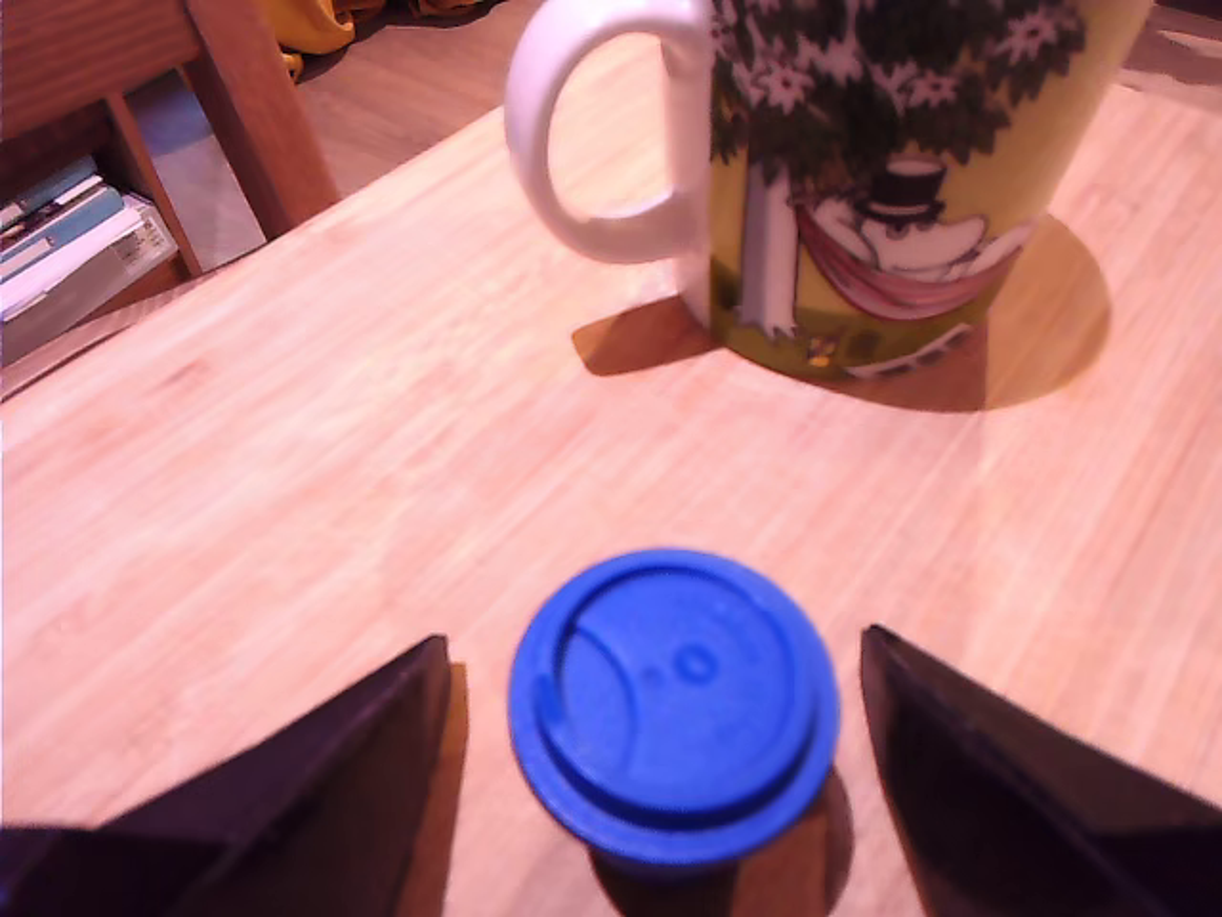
Q: For my lab report, what is the width of the blue capsule (centimetres)?
A: 3.6 cm
Q: What is the distance between the camera and the coffee cup (centimetres)?
A: 13.3 cm
Q: what's the real distance the worktop at pixel (287, 440) to the blue capsule at pixel (673, 703)
Measure in centimetres.
A: 10.5 cm
Q: Depth comparison between the blue capsule and the worktop: which is farther?
A: the worktop
